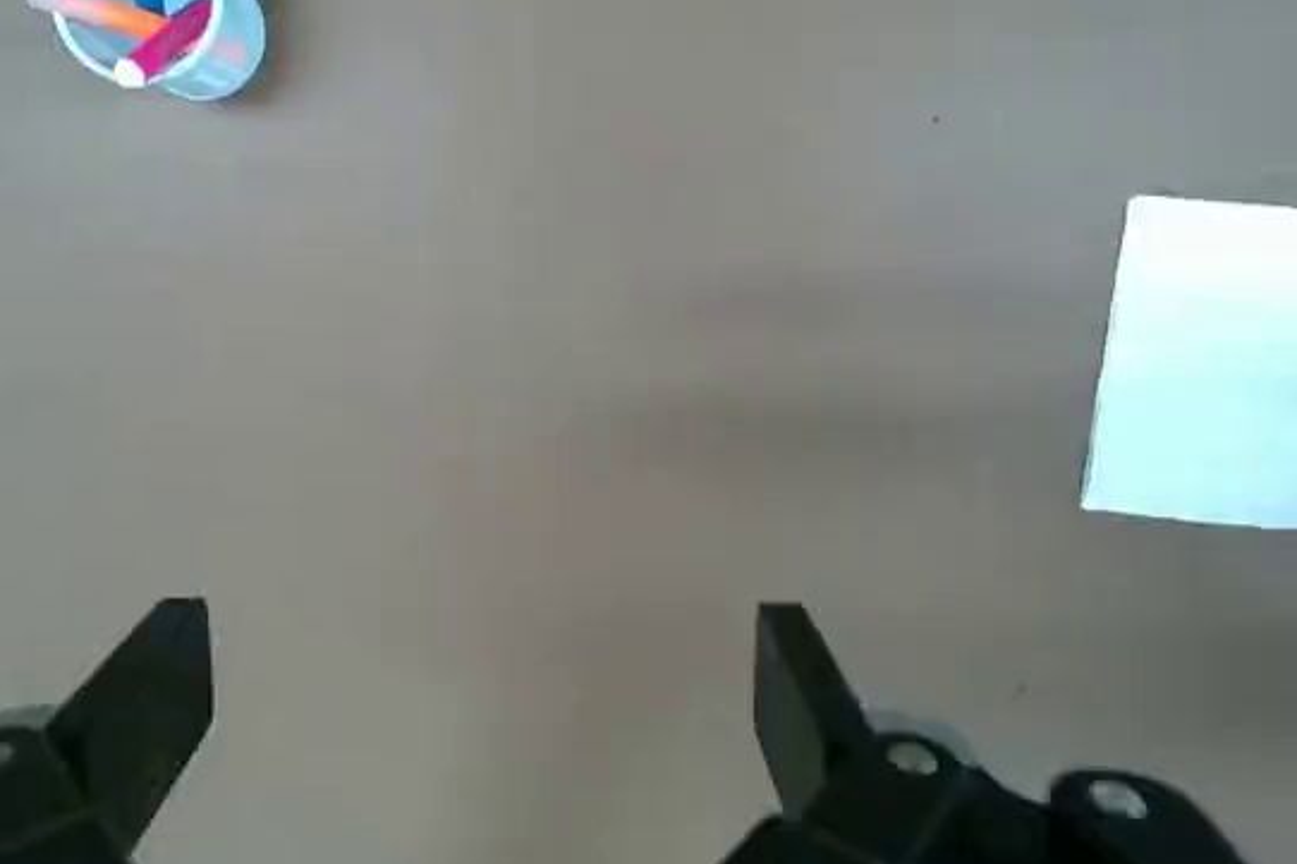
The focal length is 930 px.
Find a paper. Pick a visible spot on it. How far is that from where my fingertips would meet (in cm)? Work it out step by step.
Where the fingertips would meet: at (488, 616), depth: about 15.6 cm
Paper: at (1195, 432), depth: about 61.4 cm
Forward = object depth - fingertip depth = 61.4 - 15.6 = 45.8 cm
Right of the fingertips: about 44.7 cm
Down from the fingertips: about 2.8 cm
Straight-line distance = sqrt(forward^2 + right^2 + down^2) = sqrt(45.8^2 + 44.7^2 + 2.8^2) = 64.1 cm
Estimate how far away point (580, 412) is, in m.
0.610
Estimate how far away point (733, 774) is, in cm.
64.2
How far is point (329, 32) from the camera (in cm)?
57.8
